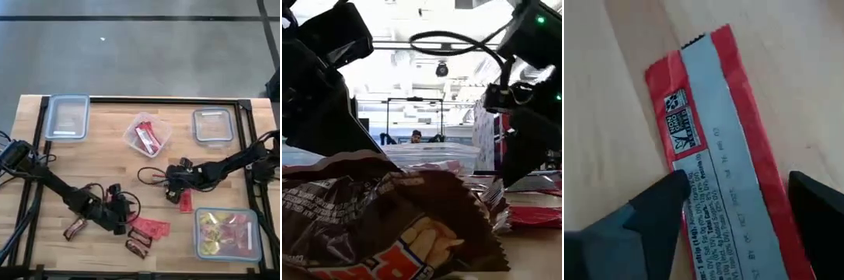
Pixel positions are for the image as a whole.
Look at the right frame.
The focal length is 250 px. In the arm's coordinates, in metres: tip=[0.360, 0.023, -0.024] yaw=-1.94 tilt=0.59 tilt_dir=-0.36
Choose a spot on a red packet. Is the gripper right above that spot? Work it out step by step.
Red packet: at (717, 147)
Spot straight below the gripper: (741, 183)
Error right in the image ≈ -0.010 m
Error up in the image ≈ 0.013 m
Image right, in the arm's axes = (cos(yaw), sin(yaw)) = (cos(-1.94), sin(-1.94)) = (-0.361, -0.933)
Image up, in the arm's axes = (-sin(yaw), cos(yaw)) = (0.933, -0.361)
Move = error right × image right + error up × image up = -0.010 × (-0.361, -0.933) + 0.013 × (0.933, -0.361) = (0.016, 0.005) m
Goal = tip + move = (0.360, 0.023) + (0.016, 0.005) = (0.376, 0.028) m
Distance to move = √(0.016² + 0.005²) = 0.017 m
Lined up (within 0.02 m)? 0.017 < 0.02, so yes
